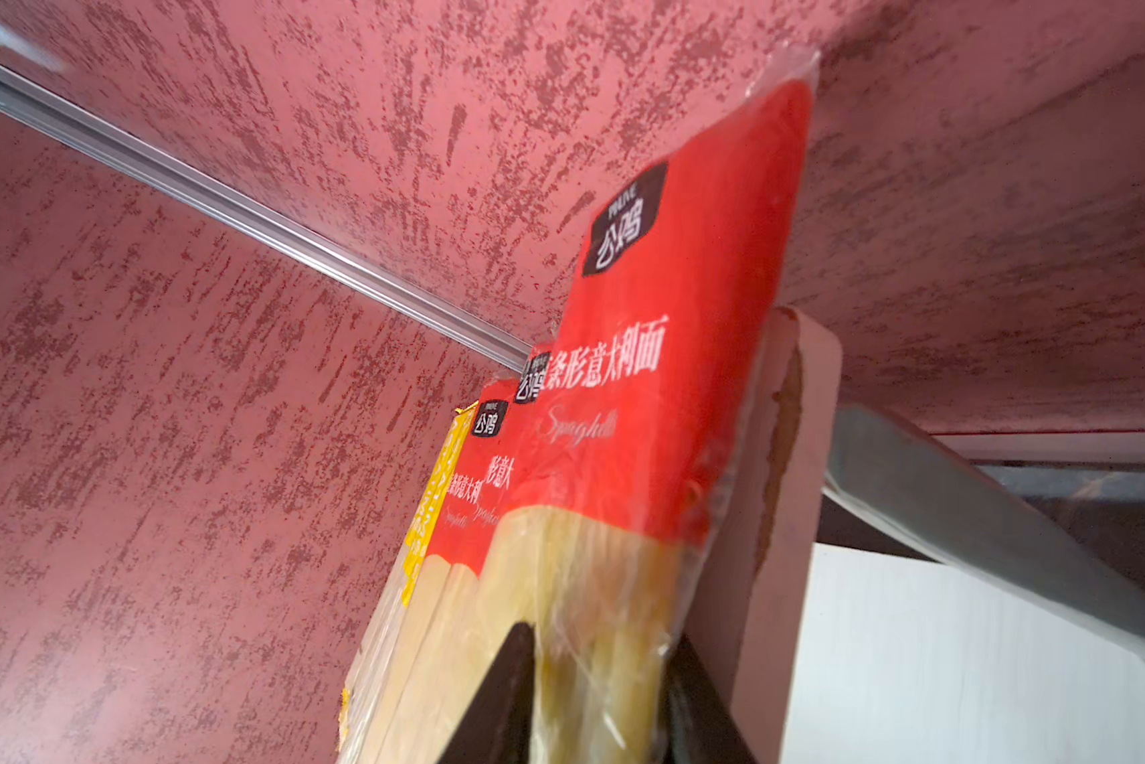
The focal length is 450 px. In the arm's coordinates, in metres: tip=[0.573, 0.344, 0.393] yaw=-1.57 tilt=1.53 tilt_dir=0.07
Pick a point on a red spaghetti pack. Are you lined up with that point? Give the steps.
Red spaghetti pack: at (654, 333)
Going straight down, the gripper lands at: (581, 647)
Gap right in the image: about 0.053 m
Gap up in the image: about 0.033 m
Image right, in the arm's axes = (cos(yaw), sin(yaw)) = (cos(-1.57), sin(-1.57)) = (0.001, -1.000)
Image up, in the arm's axes = (-sin(yaw), cos(yaw)) = (1.000, 0.001)
Move = gap right * image right + gap up * image up = 0.053 * (0.001, -1.000) + 0.033 * (1.000, 0.001) = (0.033, -0.053) m
Goal = tip + move = (0.573, 0.344) + (0.033, -0.053) = (0.606, 0.291) m
Length of the move = sqrt(0.033^2 + (-0.053)^2) = 0.062 m
Lined up (within 0.02 m)? 0.062 >= 0.02, so no
